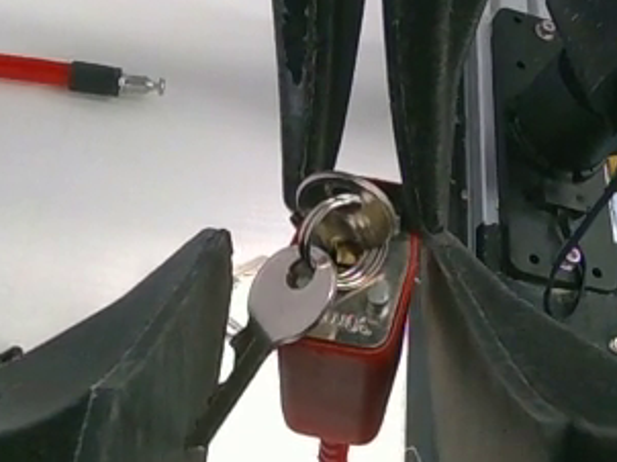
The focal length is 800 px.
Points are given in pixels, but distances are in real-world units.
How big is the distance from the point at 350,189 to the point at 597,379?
0.052 meters

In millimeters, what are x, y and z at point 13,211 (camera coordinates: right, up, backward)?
(-140, 10, -384)

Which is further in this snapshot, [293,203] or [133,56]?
[133,56]

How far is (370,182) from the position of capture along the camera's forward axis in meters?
0.124

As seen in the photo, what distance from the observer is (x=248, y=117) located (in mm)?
444

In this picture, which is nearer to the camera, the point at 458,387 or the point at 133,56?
the point at 458,387

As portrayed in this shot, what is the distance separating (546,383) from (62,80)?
0.380 m

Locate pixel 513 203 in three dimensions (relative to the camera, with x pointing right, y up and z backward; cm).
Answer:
(11.8, 1.6, -45.2)

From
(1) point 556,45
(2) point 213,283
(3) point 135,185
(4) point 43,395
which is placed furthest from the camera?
(1) point 556,45

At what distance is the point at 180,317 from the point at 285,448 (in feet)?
0.905

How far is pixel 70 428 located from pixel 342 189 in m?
0.065

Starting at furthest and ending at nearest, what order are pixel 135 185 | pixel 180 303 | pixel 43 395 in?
1. pixel 135 185
2. pixel 180 303
3. pixel 43 395

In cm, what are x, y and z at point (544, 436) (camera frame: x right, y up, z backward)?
(2.0, -1.7, -6.8)

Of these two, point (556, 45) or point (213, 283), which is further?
point (556, 45)

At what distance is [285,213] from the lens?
0.424 meters

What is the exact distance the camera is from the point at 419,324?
423 millimetres

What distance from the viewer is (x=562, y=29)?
1.307 ft

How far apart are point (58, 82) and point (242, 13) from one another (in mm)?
123

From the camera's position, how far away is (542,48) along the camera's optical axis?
1.692 ft

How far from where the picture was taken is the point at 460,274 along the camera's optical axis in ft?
0.389

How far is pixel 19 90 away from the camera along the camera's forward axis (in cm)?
41.3

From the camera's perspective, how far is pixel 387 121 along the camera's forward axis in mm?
473

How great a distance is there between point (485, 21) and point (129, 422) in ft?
1.618
